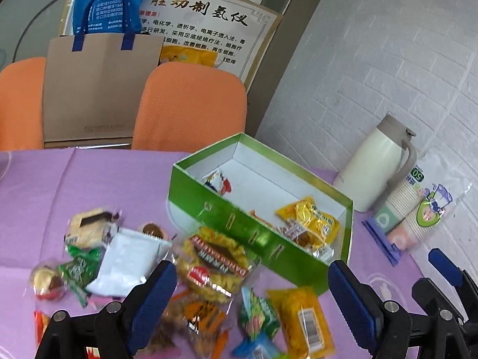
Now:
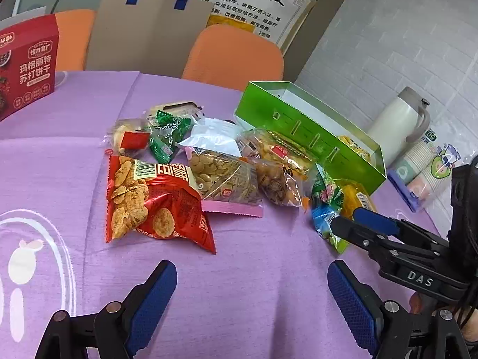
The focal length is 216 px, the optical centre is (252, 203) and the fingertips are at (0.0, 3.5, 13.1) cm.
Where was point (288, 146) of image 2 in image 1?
[215, 256]
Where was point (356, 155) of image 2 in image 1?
[304, 253]
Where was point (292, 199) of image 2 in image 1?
[202, 353]
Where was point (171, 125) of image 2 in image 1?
[76, 267]
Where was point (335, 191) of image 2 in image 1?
[264, 322]
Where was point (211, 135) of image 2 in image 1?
[116, 275]
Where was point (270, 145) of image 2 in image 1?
[190, 266]
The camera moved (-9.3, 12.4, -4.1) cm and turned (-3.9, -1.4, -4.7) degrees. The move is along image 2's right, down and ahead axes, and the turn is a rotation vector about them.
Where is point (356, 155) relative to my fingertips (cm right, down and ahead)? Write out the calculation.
Match in image 1: (304, 253)
Lens distortion: too large to triangulate
Depth ≈ 29.8 cm
Right of the camera ≈ 16.1 cm
Down from the camera ≈ -7.4 cm
Offset = (right, down, depth) - fingertips = (16.1, -7.4, 29.8) - (0.0, 3.5, 13.1) = (16.1, -10.9, 16.7) cm
Between the fingers? no
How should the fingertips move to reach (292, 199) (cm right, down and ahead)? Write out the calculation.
Match in image 1: (202, 353)
Lens distortion: too large to triangulate
Depth ≈ 20.9 cm
Right of the camera = (x - centre x) × depth / focal length = (292 - 252) × 20.9 / 216 = 3.9 cm
Down from the camera = (y - centre y) × depth / focal length = (199 - 203) × 20.9 / 216 = -0.4 cm
Offset = (right, down, depth) - fingertips = (3.9, -0.4, 20.9) - (0.0, 3.5, 13.1) = (3.9, -3.9, 7.8) cm
Between the fingers? no
